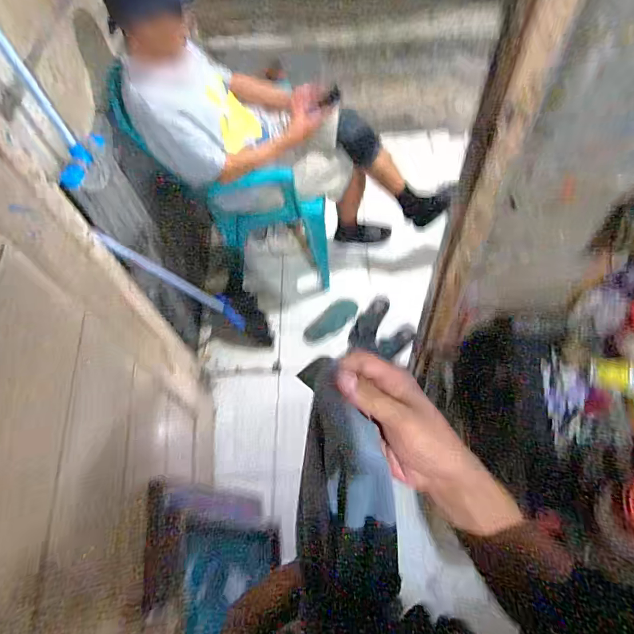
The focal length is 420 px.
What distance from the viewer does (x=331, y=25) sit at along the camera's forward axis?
6.899 feet

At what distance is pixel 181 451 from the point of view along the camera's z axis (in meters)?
1.184

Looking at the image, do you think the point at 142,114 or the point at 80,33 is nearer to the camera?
the point at 80,33

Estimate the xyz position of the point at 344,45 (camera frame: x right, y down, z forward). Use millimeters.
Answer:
(141, -1384, 2162)

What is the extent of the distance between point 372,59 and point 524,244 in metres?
1.792

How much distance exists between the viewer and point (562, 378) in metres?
0.884

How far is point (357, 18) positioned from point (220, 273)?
1.488m

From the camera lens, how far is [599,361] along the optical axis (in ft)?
2.830

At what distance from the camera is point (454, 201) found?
0.809 meters

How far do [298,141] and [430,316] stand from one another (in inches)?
28.49

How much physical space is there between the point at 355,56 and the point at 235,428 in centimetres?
192.9

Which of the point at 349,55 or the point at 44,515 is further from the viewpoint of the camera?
the point at 349,55

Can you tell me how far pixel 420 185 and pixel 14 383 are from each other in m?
2.017

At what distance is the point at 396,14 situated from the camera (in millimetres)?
2022

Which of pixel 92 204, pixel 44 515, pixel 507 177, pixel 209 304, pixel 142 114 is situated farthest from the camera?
pixel 209 304

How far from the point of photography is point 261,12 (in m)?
2.087

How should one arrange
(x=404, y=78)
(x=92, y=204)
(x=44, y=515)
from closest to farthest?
(x=44, y=515)
(x=92, y=204)
(x=404, y=78)

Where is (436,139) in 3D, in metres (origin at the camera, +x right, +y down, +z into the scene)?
(0.594, -0.880, 2.086)

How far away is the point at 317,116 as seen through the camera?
4.435 feet

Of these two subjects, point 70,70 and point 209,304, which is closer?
point 70,70

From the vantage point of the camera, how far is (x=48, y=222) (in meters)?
0.771

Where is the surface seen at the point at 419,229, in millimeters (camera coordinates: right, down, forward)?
(397, -338, 1616)

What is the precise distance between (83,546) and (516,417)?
2.903ft
